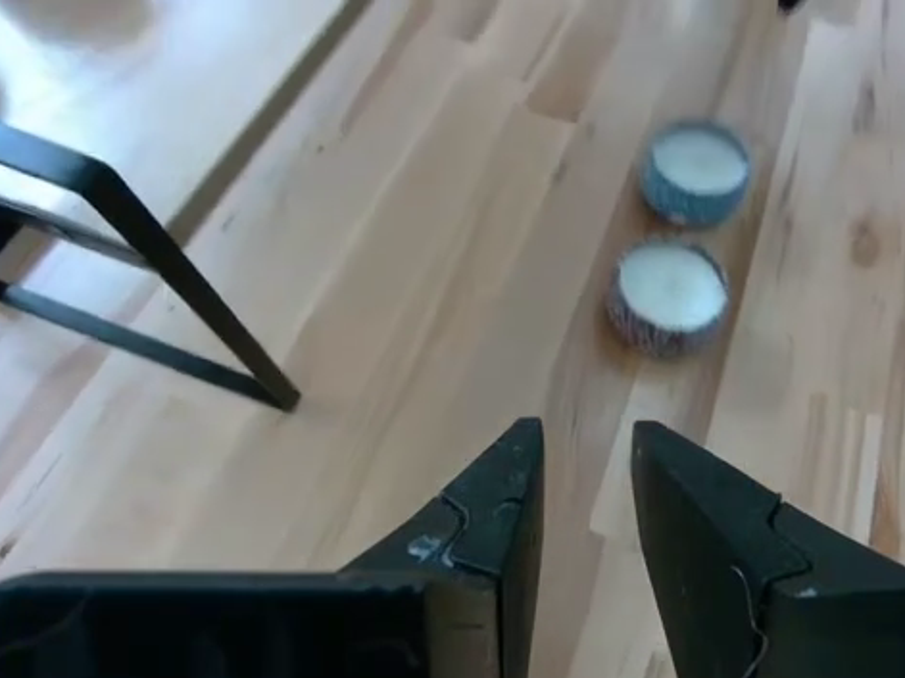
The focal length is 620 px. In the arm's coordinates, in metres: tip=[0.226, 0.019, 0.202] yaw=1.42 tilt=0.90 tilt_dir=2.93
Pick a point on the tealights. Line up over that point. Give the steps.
Tealights: at (679, 242)
Going straight down, the gripper lands at: (522, 622)
Error right in the picture ≈ 0.084 m
Error up in the picture ≈ 0.193 m
Picture right, in the arm's axes = (cos(yaw), sin(yaw)) = (cos(1.42), sin(1.42)) = (0.150, 0.989)
Picture up, in the arm's axes = (-sin(yaw), cos(yaw)) = (-0.989, 0.150)
Move = error right · picture right + error up · picture up = 0.084 · (0.150, 0.989) + 0.193 · (-0.989, 0.150) = (-0.178, 0.112) m
Goal = tip + move = (0.226, 0.019) + (-0.178, 0.112) = (0.048, 0.131) m
Distance to move = √((-0.178)² + 0.112²) = 0.210 m
Lined up already (within 0.02 m)? 0.210 ≥ 0.02, so no
